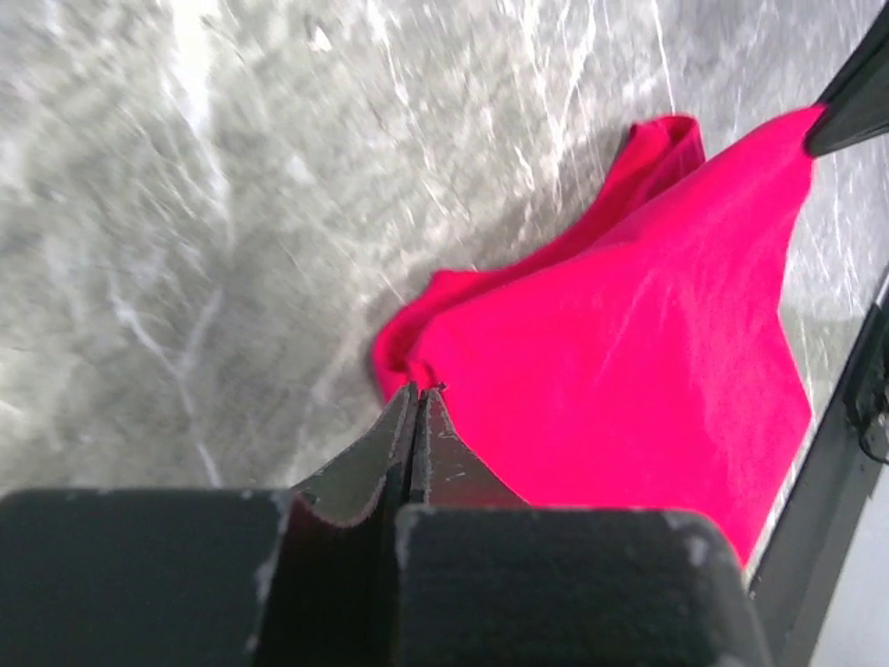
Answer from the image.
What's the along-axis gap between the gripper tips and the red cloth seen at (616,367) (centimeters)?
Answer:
6.1 cm
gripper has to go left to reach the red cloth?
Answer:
no
